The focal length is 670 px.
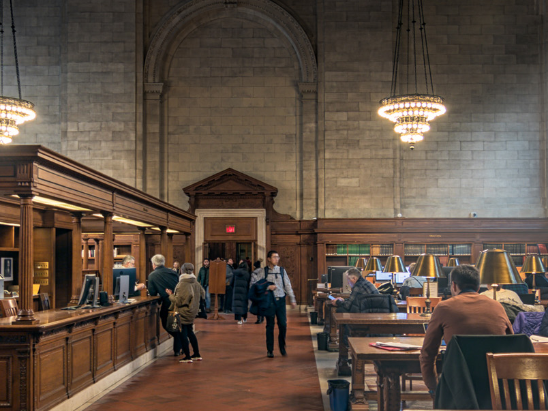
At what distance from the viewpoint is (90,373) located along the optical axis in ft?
22.3

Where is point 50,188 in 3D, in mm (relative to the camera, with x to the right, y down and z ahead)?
(-1977, -146, 5863)

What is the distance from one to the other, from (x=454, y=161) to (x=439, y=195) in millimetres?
974

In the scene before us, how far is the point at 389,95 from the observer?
56.2 feet

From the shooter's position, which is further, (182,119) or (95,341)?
(182,119)

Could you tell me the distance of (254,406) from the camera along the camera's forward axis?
20.9ft

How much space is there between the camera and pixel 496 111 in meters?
17.4

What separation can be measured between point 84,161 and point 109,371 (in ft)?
33.1

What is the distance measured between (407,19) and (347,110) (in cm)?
277

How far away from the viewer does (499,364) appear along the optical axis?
3.01 meters

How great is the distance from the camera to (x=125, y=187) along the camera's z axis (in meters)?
8.68

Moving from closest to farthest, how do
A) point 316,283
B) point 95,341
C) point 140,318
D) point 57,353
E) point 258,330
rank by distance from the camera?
point 57,353, point 95,341, point 140,318, point 258,330, point 316,283

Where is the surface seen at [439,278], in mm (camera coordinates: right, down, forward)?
(2476, 1101, 10046)

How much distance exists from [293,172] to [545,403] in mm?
14695

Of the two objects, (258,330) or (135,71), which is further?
(135,71)

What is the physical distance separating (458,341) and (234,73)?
15041 millimetres

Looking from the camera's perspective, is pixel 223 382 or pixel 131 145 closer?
pixel 223 382

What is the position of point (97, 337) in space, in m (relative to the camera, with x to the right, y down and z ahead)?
(-1.88, 1.41, 7.00)

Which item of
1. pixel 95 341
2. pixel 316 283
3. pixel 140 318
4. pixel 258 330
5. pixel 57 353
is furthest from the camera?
pixel 316 283

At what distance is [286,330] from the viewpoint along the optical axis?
11961mm

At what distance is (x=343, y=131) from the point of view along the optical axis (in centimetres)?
1726

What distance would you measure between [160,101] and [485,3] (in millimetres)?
8751

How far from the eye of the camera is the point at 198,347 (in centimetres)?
961
